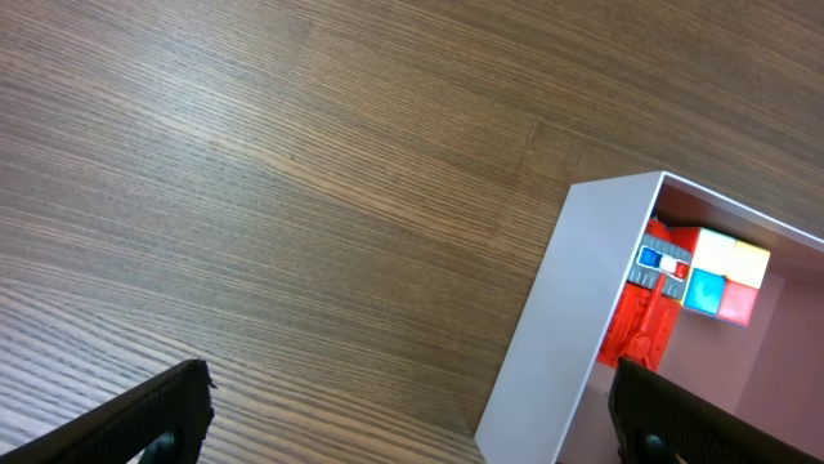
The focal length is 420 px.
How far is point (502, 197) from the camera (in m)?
0.285
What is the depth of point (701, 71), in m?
0.300
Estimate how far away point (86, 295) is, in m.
0.256
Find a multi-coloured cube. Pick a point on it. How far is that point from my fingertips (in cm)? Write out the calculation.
Where the fingertips would meet: pixel (408, 381), depth ≈ 9.5 cm
Multi-coloured cube: pixel (725, 277), depth ≈ 25.0 cm
Forward = object depth − fingertip depth = 25.0 − 9.5 = 15.5 cm
Right of the fingertips ≈ 19.0 cm
Down from the fingertips ≈ -0.7 cm
Straight-line distance = √(forward² + right² + down²) = √(15.5² + 19.0² + (-0.7)²) = 24.5 cm
